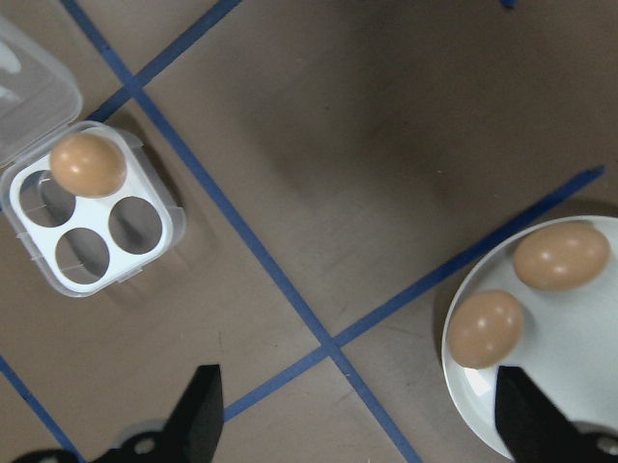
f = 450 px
Given 20 cm, is pixel <335, 164> nearer the camera than that? Yes or no? -> No.
Given 80 cm, is the plate at <570, 371> nearer the camera than that? Yes or no? -> Yes.
Given 10 cm, is the egg tray at <93, 223> nearer the camera than that? Yes or no? -> No.
Given 80 cm, is pixel <98, 264> nearer the camera than that? Yes or no? -> Yes.
Given 70 cm, is pixel <419, 330> nearer the camera than that? Yes or no? -> Yes.
Given 75 cm, is pixel <405, 167> nearer the camera than that? Yes or no? -> Yes.
Along the viewing direction, how far away is pixel <360, 368>? -> It's about 33.9 cm away.
how far away is pixel <414, 402> from the camera in this shot -> Roughly 33.9 cm.
